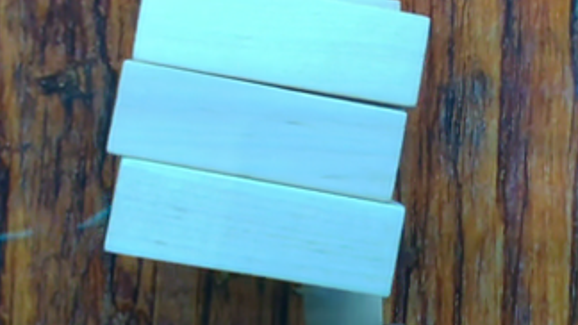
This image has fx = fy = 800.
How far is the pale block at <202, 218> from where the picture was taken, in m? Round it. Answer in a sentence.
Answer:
Seen from the camera, the pale block at <202, 218> lies at a depth of 0.21 metres.
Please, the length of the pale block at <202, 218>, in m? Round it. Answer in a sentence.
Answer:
Judging from the image, the pale block at <202, 218> is about 0.08 metres long.
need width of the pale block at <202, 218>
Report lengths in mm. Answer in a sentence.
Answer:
The pale block at <202, 218> is approximately 24 millimetres in width.
